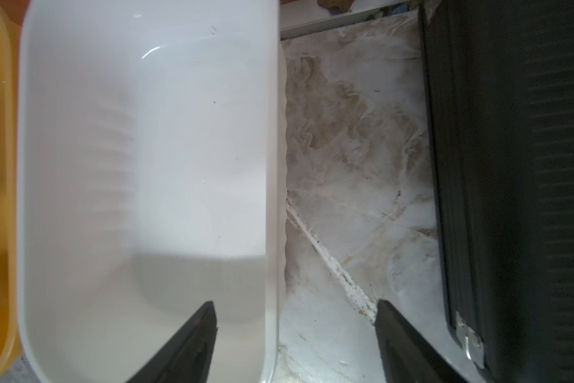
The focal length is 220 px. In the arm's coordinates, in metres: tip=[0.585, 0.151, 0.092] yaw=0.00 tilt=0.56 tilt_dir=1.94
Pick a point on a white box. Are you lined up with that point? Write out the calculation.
White box: pixel (161, 132)
Going straight down, the gripper lands at: (318, 269)
Offset right in the image ≈ -0.132 m
Offset up in the image ≈ 0.100 m
Image right, in the arm's axes = (cos(yaw), sin(yaw)) = (cos(0.00), sin(0.00)) = (1.000, 0.000)
Image up, in the arm's axes = (-sin(yaw), cos(yaw)) = (0.000, 1.000)
Move = offset right * image right + offset up * image up = -0.132 * (1.000, 0.000) + 0.100 * (0.000, 1.000) = (-0.132, 0.100) m
Target = tip + move = (0.585, 0.151) + (-0.132, 0.100) = (0.453, 0.251) m
Length of the move = sqrt((-0.132)^2 + 0.100^2) = 0.166 m
Lined up (within 0.02 m)? 0.166 >= 0.02, so no
